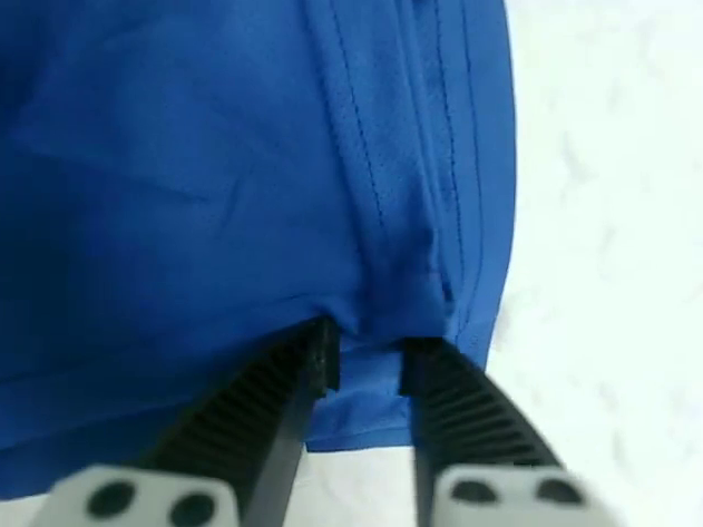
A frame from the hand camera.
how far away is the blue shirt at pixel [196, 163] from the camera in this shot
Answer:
Around 0.131 m.
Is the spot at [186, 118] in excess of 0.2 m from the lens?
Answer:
No.
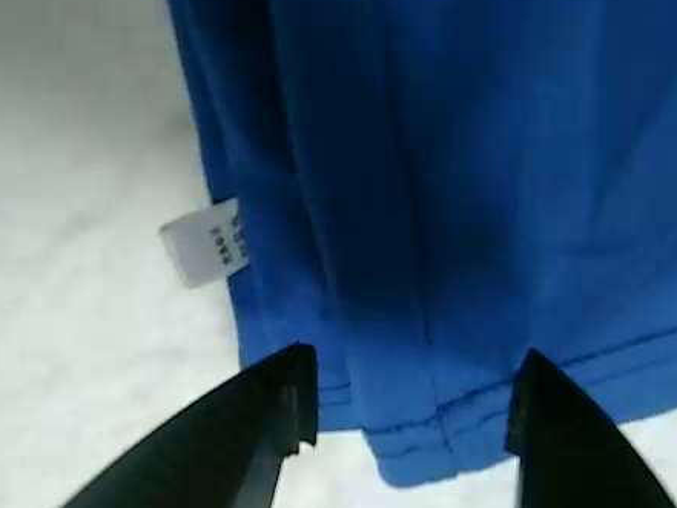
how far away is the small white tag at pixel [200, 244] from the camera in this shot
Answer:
Around 0.144 m.
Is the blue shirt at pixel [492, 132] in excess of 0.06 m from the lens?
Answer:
Yes.
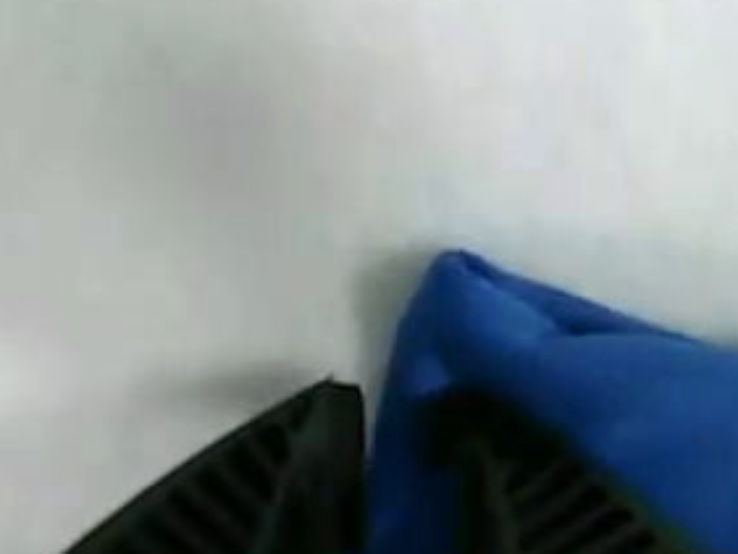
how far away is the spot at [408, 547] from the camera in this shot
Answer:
Around 0.131 m.
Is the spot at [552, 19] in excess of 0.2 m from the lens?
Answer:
No.
